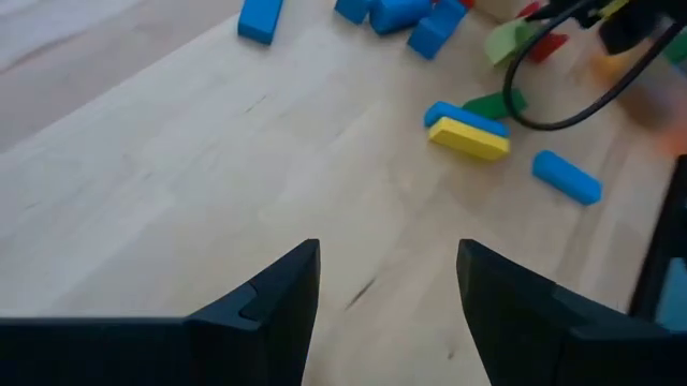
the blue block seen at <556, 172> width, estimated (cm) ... 2.8
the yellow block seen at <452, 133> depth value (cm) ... 31.1
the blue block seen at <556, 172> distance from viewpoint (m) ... 0.350
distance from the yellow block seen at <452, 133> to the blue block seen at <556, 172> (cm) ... 12.8
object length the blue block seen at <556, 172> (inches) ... 3.2
